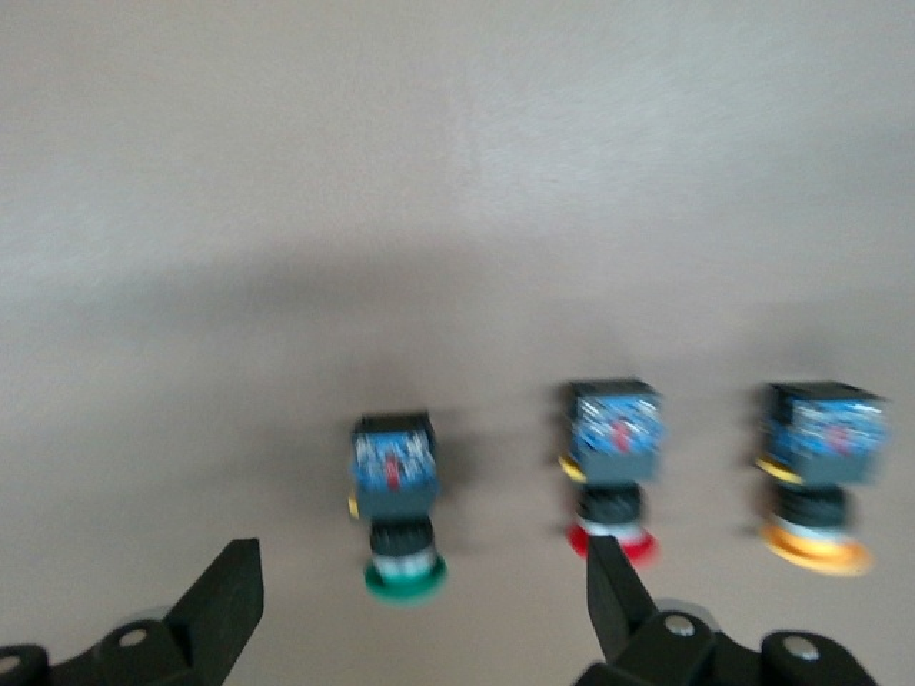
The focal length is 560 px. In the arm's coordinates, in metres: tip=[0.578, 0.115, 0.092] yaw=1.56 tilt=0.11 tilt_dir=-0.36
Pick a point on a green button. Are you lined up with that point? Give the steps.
Green button: pixel (398, 502)
Where the gripper would land: (440, 447)
Error right in the picture ≈ -0.017 m
Error up in the picture ≈ -0.019 m
Picture right, in the arm's axes = (cos(yaw), sin(yaw)) = (cos(1.56), sin(1.56)) = (0.011, 1.000)
Picture up, in the arm's axes = (-sin(yaw), cos(yaw)) = (-1.000, 0.011)
Move = error right × picture right + error up × picture up = -0.017 × (0.011, 1.000) + (-0.019) × (-1.000, 0.011) = (0.019, -0.017) m
Target = tip + move = (0.578, 0.115) + (0.019, -0.017) = (0.597, 0.098) m
Length of the move = √(0.019² + (-0.017)²) = 0.025 m
Lined up (within 0.02 m)? 0.025 ≥ 0.02, so no
